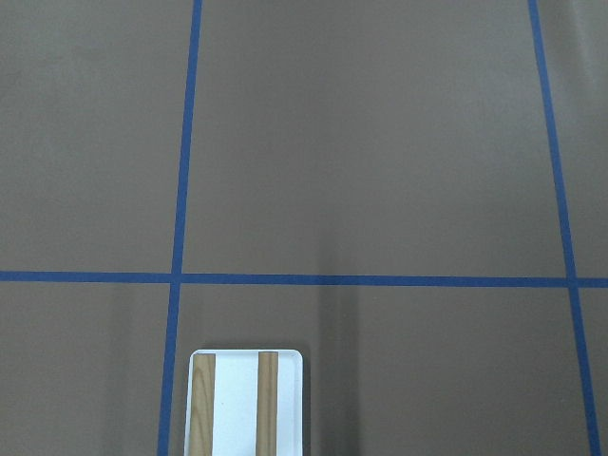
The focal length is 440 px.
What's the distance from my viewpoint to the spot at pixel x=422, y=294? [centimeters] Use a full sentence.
The spot at pixel x=422, y=294 sits 43.9 centimeters from the camera.
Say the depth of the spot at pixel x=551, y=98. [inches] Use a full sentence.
The camera sees the spot at pixel x=551, y=98 at a depth of 19.5 inches.
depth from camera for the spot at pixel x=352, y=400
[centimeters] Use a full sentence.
The camera is separated from the spot at pixel x=352, y=400 by 41.4 centimeters.
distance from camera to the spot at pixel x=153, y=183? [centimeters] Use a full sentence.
The spot at pixel x=153, y=183 lies at roughly 46.0 centimeters from the camera.
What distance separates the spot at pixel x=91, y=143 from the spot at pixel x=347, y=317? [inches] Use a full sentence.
The estimated distance from the spot at pixel x=347, y=317 to the spot at pixel x=91, y=143 is 12.7 inches.
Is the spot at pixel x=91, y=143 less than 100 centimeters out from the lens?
Yes
